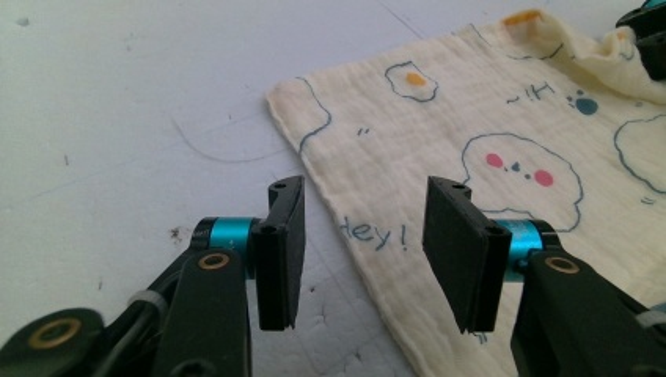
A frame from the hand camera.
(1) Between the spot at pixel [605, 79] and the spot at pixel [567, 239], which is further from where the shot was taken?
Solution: The spot at pixel [605, 79].
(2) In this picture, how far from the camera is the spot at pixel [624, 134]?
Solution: Around 6.9 in.
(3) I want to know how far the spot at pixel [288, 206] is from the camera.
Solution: Around 3.3 in.
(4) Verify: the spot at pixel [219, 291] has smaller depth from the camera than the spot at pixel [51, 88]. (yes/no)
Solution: Yes.
